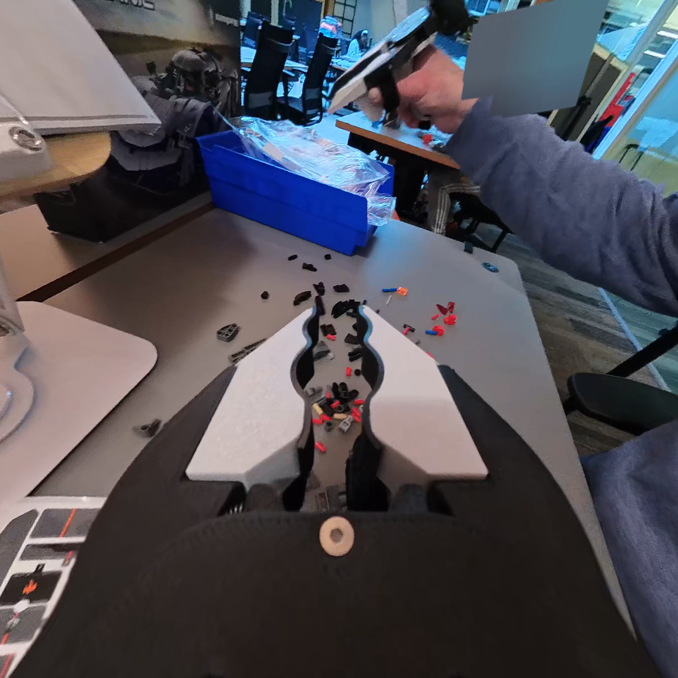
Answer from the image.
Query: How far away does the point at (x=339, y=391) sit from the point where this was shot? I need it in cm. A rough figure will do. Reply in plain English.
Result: 29 cm or so.
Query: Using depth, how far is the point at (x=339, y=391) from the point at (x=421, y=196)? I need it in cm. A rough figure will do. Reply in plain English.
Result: About 254 cm apart.
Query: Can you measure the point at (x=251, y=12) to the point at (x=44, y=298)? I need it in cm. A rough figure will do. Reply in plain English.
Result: About 729 cm, straight-line.
